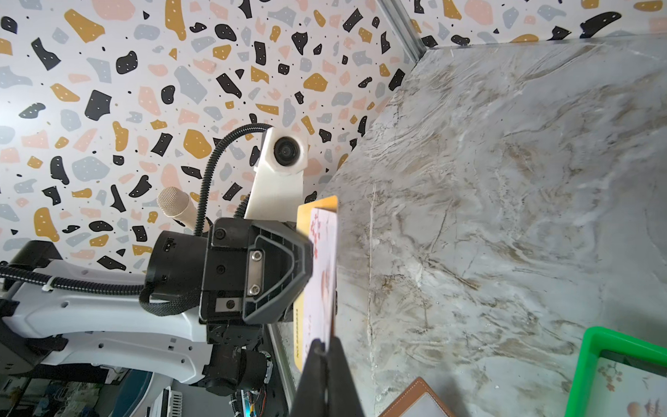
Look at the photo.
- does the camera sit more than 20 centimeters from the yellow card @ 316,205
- no
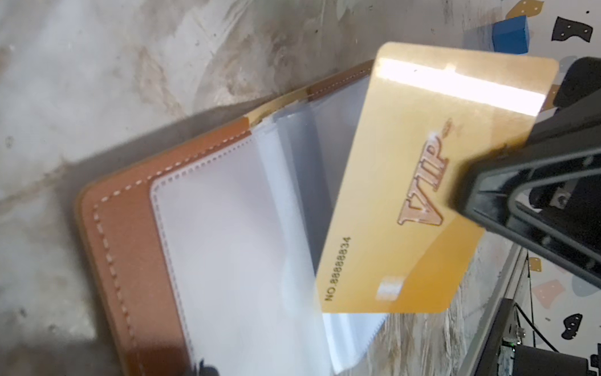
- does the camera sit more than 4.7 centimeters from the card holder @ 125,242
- yes
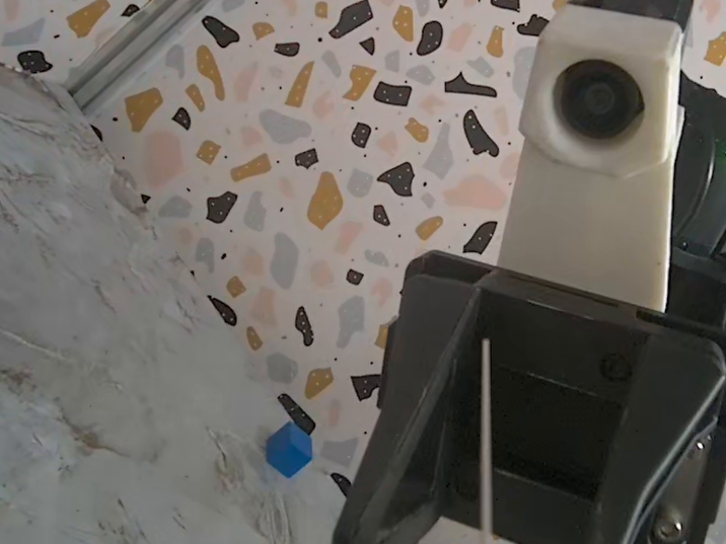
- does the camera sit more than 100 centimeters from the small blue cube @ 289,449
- no
